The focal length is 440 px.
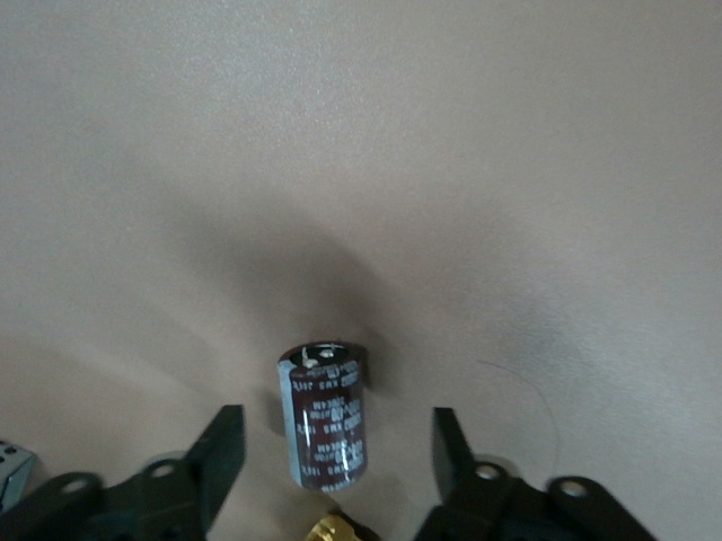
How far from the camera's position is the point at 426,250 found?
0.166 m

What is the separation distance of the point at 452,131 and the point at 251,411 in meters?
0.135

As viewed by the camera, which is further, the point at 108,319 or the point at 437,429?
the point at 108,319

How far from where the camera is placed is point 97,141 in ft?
0.512

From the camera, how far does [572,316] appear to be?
17.3cm

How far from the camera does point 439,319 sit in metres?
0.172

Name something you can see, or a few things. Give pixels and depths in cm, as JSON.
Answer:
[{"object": "electrolytic capacitor", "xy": [324, 418], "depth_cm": 15.1}]

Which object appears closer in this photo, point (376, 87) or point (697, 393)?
point (376, 87)

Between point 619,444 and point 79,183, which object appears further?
point 619,444

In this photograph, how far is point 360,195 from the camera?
0.531 feet

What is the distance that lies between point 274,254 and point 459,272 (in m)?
0.071

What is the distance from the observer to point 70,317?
0.555ft

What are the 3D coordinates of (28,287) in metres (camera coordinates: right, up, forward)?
(-0.129, -0.005, 0.167)

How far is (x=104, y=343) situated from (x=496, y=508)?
15.4 centimetres

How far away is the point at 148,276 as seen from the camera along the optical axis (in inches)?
6.56

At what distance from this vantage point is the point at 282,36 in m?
0.150

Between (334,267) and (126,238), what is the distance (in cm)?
7.9

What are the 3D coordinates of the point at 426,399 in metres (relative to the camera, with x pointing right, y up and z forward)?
(0.026, -0.051, 0.179)
